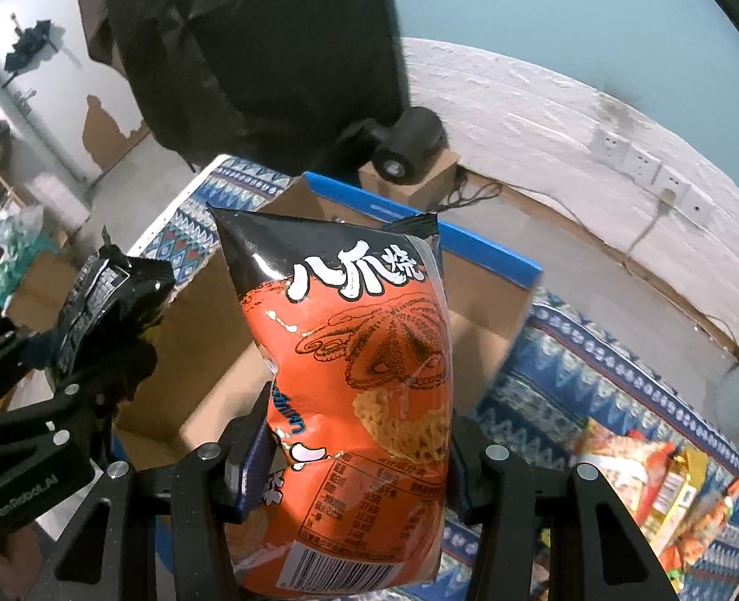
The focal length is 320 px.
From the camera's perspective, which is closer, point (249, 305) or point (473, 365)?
point (249, 305)

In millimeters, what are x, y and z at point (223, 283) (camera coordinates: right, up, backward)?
(-130, 16, -265)

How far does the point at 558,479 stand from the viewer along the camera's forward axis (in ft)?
0.218

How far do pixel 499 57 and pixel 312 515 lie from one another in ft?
2.607

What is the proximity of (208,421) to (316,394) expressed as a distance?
10.58 inches

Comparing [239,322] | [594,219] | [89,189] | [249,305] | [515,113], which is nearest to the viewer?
[249,305]

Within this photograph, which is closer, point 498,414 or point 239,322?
point 498,414

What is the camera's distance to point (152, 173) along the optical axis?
1343 mm

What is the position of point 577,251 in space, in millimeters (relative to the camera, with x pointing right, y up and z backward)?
(554, 133, -719)

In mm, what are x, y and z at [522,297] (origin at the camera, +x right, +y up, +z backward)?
(108, 3, -209)

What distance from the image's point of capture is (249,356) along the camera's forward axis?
12.36 inches

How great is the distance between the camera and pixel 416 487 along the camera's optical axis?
0.244ft

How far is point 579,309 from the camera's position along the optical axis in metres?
0.661

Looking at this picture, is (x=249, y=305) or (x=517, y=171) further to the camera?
(x=517, y=171)

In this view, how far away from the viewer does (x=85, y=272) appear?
106 mm

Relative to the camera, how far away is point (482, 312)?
0.264 metres

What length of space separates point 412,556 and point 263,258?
0.314ft

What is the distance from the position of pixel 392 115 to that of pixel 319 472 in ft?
2.890

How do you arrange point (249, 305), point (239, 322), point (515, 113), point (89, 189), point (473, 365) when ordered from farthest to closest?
point (89, 189) > point (515, 113) > point (239, 322) > point (473, 365) > point (249, 305)

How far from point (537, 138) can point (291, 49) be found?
0.571m

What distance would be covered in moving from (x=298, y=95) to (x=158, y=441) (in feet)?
2.044

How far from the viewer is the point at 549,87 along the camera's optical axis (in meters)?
0.491

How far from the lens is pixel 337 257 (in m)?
0.085
